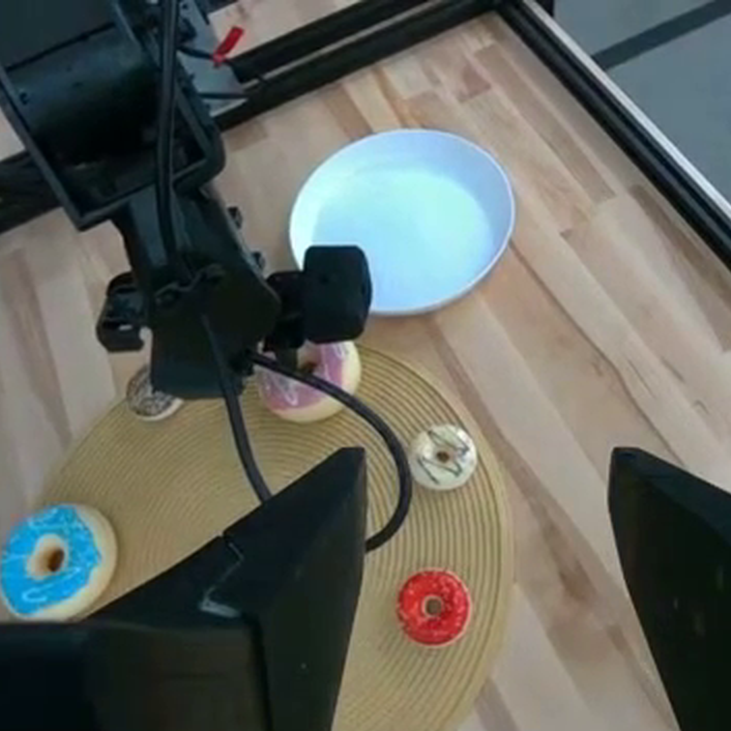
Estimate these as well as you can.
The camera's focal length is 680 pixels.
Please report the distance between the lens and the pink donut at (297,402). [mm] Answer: 507 mm.
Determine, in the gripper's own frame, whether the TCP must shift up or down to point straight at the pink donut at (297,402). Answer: Down.
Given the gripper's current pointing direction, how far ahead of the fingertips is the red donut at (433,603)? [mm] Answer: 266 mm.
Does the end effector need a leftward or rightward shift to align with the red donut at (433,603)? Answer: Left.
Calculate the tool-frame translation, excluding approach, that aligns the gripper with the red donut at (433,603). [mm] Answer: Left: 14 mm and down: 244 mm.
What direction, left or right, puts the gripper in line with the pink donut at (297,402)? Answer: Left.
